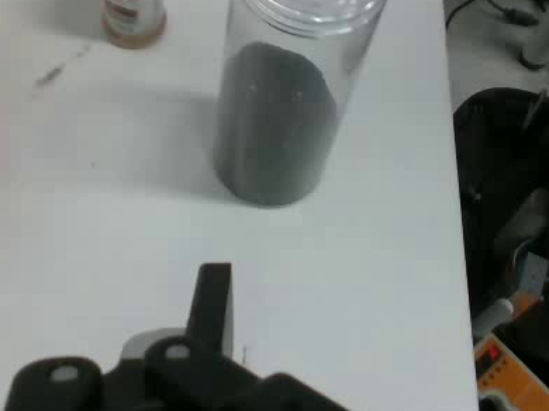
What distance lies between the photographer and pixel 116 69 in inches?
19.63

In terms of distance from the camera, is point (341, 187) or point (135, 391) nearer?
point (135, 391)

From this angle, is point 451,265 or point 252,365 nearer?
point 252,365

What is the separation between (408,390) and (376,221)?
0.094m

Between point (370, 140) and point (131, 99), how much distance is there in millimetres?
141

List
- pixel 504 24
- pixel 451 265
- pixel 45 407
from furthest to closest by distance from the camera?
1. pixel 504 24
2. pixel 451 265
3. pixel 45 407

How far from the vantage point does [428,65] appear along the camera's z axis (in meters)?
0.524

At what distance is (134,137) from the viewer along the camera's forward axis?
48.2 centimetres

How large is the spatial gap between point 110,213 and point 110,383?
33.0 centimetres

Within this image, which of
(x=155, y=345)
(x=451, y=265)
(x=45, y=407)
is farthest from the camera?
(x=451, y=265)

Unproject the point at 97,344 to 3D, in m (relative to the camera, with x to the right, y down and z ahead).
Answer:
(-0.089, 0.070, 0.430)

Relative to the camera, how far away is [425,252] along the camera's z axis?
470 millimetres

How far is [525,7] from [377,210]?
0.889 meters

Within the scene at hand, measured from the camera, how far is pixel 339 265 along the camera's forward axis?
46.1 centimetres

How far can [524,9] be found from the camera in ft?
4.120

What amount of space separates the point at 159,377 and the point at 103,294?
1.035 ft

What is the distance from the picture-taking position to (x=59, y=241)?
17.74 inches

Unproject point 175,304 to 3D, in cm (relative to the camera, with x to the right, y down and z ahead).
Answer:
(-5.1, 5.2, 44.3)

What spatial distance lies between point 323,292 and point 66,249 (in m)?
0.137

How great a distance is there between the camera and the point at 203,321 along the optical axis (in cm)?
15.7

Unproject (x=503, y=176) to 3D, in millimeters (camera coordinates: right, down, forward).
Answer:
(247, -31, 919)

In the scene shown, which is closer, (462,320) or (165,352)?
(165,352)

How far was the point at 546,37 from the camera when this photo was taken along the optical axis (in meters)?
1.146
